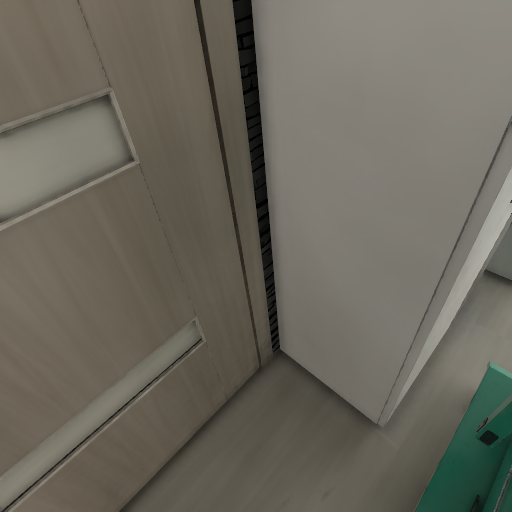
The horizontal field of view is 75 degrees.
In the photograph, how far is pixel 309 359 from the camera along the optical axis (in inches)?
35.55

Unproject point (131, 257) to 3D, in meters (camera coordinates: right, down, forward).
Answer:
(-0.177, 0.002, 0.476)

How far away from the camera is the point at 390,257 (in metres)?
0.496

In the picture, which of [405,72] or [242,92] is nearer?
[405,72]

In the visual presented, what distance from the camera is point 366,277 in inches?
21.95

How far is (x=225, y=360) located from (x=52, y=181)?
0.578 metres

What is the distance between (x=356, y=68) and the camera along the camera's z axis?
14.74 inches

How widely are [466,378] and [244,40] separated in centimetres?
98.0

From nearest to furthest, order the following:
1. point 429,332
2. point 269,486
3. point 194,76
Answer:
1. point 194,76
2. point 429,332
3. point 269,486

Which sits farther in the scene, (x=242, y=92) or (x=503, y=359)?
(x=503, y=359)

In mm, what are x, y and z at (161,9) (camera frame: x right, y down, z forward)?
(-101, -264, 359)

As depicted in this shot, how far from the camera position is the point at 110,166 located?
40.9cm

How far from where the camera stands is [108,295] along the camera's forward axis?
0.477 meters

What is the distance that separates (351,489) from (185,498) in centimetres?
38.5

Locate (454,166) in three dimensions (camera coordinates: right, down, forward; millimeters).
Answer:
(213, -96, 359)

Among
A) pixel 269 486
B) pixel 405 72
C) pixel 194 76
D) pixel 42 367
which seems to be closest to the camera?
pixel 405 72

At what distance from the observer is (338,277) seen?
2.005 ft

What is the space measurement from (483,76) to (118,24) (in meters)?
0.351

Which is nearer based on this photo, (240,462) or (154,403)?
(154,403)

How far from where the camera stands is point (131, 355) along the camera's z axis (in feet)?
1.858

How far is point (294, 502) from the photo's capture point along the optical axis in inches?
29.77

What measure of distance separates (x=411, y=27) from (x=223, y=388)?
826mm

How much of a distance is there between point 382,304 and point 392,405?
310 mm
